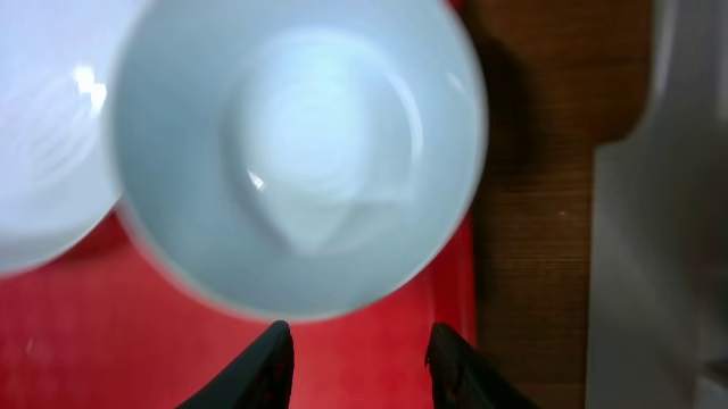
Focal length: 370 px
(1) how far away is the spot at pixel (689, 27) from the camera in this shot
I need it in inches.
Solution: About 5.6 in
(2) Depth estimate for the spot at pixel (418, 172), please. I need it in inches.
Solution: About 5.7 in
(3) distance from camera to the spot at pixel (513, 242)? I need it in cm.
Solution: About 15.7 cm
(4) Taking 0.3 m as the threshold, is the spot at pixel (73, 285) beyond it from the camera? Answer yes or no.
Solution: No
